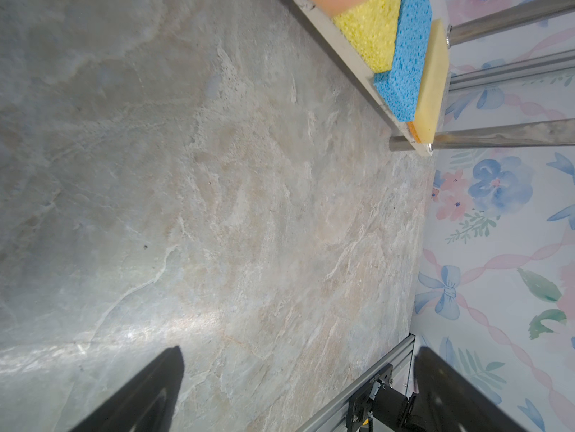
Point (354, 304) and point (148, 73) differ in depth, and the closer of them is point (148, 73).
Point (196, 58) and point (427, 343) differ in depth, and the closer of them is point (196, 58).
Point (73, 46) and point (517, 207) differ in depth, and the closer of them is point (73, 46).
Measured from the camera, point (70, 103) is 13 cm away.
